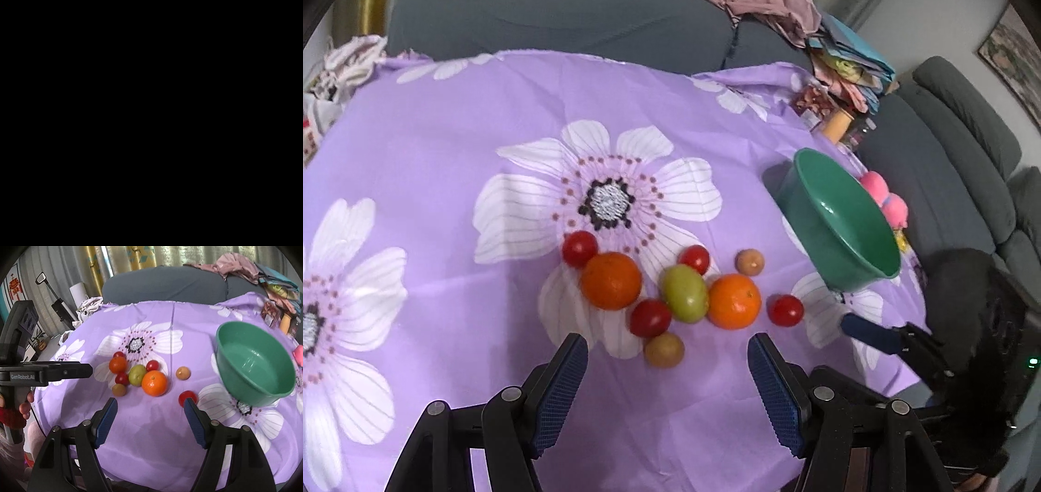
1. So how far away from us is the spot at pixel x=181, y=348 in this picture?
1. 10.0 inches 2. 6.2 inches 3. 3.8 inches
1
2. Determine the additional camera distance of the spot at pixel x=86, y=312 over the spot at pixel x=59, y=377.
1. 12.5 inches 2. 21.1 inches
2
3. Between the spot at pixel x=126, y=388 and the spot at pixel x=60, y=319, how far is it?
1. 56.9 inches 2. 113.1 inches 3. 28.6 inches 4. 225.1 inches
1
